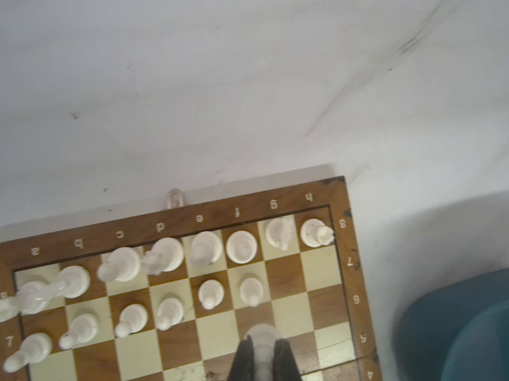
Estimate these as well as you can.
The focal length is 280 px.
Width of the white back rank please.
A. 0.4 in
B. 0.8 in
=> B.
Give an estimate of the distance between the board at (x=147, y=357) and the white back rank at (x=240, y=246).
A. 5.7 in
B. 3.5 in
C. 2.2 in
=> B.
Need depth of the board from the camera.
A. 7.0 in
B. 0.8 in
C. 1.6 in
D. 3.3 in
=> A.
